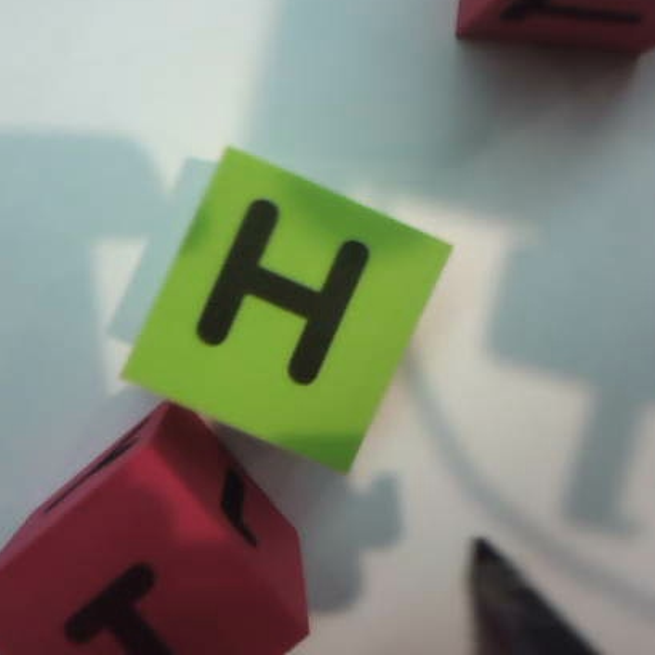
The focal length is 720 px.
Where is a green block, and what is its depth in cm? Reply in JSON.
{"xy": [295, 293], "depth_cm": 14.4}
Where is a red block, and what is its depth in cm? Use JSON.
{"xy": [160, 554], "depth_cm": 14.5}
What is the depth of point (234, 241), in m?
0.143
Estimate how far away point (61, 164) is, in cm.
19.1
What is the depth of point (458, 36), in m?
0.191
